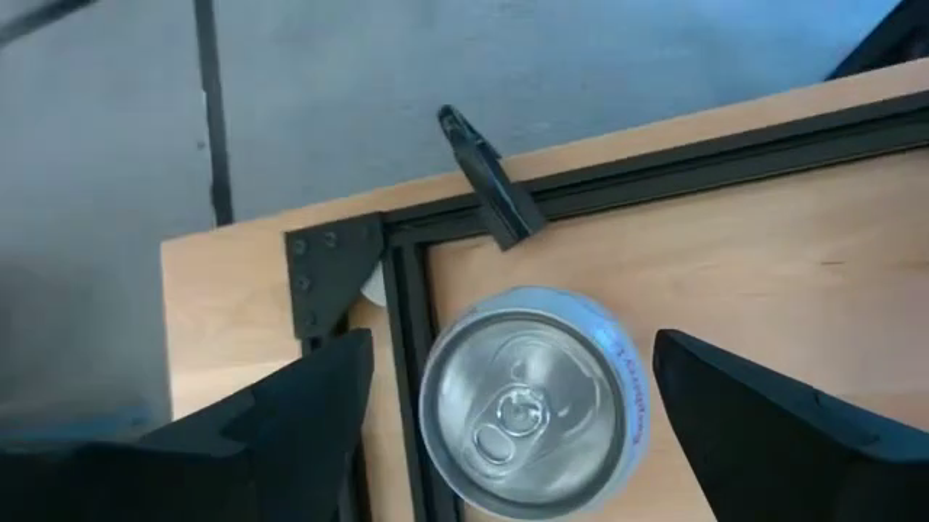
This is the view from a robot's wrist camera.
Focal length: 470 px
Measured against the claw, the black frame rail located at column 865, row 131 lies right.
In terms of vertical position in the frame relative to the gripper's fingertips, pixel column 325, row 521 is further down.
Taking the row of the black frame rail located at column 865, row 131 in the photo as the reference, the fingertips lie below it.
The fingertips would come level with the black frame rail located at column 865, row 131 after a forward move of 4 inches.
